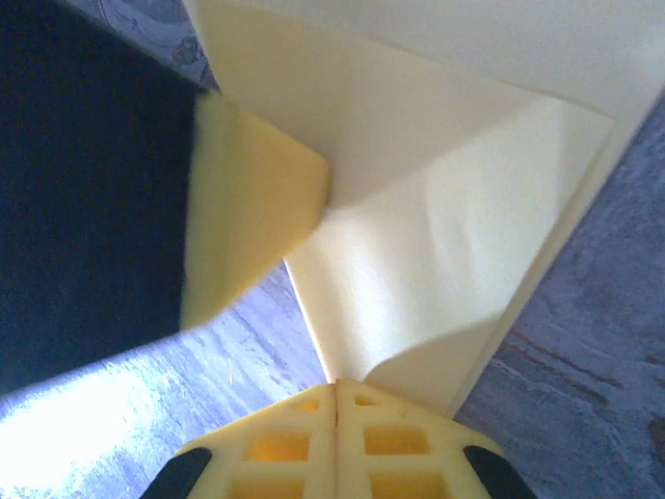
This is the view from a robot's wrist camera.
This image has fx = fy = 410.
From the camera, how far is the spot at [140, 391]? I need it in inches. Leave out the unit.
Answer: 5.5
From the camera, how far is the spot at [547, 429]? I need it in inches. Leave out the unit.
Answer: 2.9
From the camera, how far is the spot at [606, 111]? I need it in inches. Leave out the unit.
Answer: 2.4
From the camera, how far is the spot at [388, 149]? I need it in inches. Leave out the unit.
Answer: 3.1
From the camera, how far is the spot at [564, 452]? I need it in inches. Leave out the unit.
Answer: 2.8
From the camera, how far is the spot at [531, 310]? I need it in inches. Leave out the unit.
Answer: 2.8
